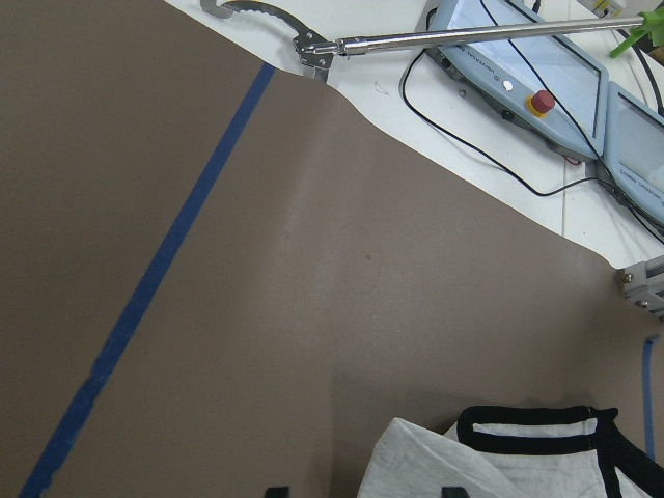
The point at x=327, y=447 has a depth from the camera of 27.6 centimetres.
In this image, the depth of the point at x=547, y=212 is roughly 62.0 centimetres.
Seen from the camera, the point at x=23, y=281 lies at a depth of 24.3 centimetres.
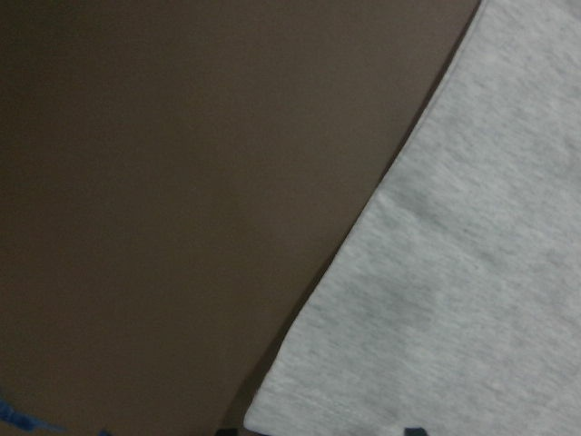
The point at x=428, y=18 has a depth from the camera of 15.9 centimetres.
In this image, the depth of the point at x=2, y=246 is roughly 14.7 centimetres.
Seen from the camera, the point at x=115, y=202 lies at a depth of 15.0 centimetres.
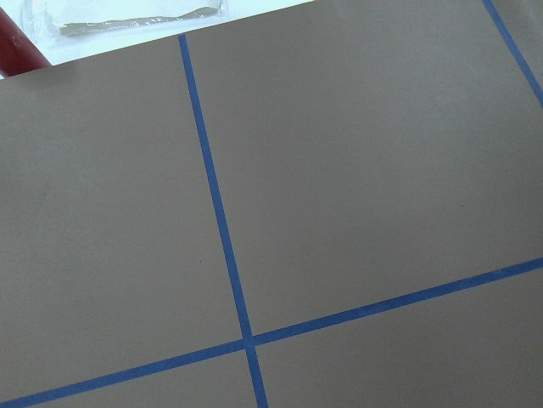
The point at x=541, y=380 has a depth from the camera of 37.4 centimetres.
In this image, the depth of the point at x=187, y=92 is roughly 49.8 centimetres.
Seen from the camera, the point at x=205, y=238 lies at a depth of 43.7 centimetres.
